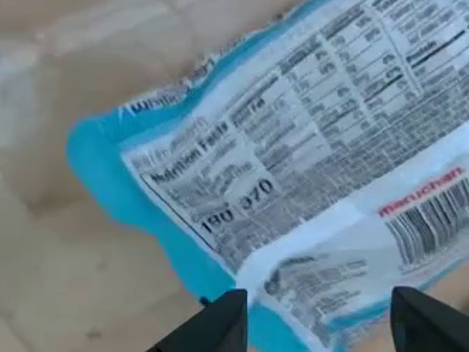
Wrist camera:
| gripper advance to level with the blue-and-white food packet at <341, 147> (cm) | 4.0 |
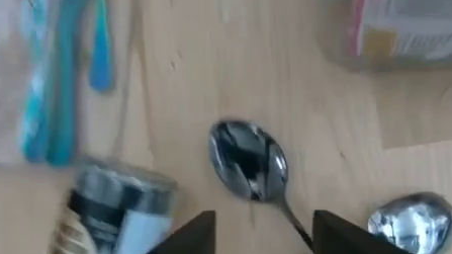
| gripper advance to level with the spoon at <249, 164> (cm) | 8.1 |
